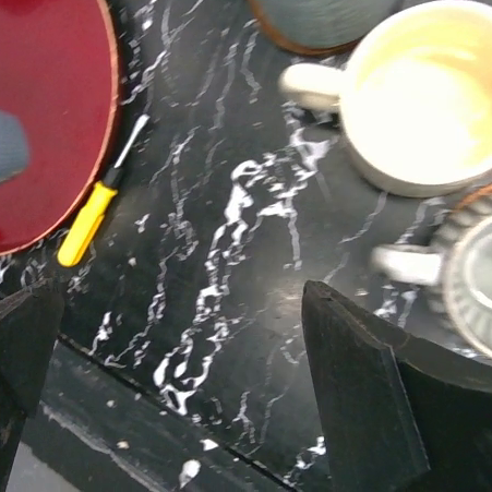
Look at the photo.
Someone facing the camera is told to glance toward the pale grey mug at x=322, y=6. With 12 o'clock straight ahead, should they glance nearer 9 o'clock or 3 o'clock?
9 o'clock.

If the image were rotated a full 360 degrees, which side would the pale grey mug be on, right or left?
Right.

